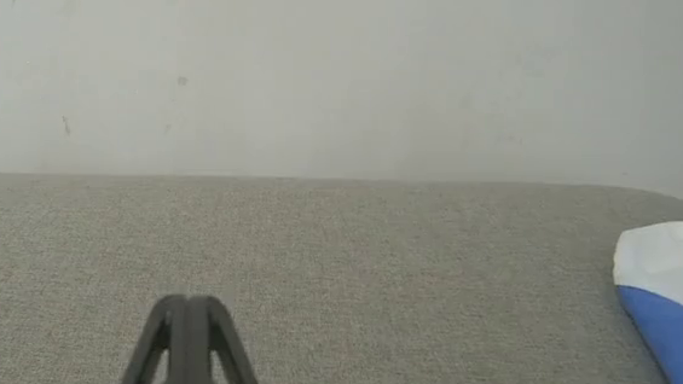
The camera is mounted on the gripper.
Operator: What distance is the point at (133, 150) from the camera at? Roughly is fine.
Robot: The depth is 590 mm.
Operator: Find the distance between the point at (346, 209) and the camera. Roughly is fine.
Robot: It's 431 mm away.
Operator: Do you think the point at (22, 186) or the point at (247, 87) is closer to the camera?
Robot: The nearer one is the point at (22, 186).
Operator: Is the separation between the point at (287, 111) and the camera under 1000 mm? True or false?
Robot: true
